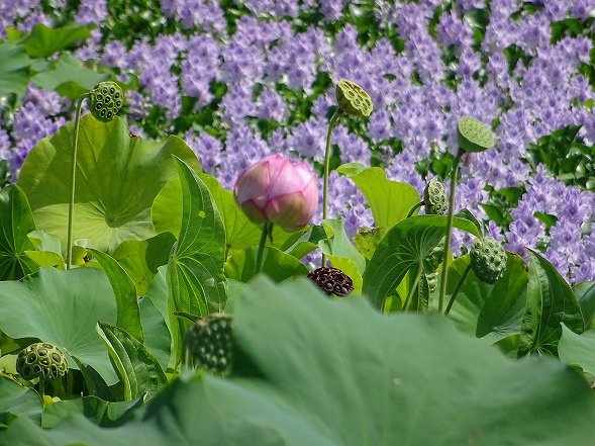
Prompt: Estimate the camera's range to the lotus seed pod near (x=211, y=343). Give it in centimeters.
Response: 203.4cm.

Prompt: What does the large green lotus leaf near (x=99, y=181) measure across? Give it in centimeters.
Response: 37.4cm.

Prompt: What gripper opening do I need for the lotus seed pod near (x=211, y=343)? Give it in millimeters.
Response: 77mm.

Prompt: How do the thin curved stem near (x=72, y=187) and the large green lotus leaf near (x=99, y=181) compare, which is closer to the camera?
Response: The thin curved stem.

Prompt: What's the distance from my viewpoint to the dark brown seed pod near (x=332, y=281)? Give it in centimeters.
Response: 251.9cm.

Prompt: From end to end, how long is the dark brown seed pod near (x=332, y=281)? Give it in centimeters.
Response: 7.5cm.

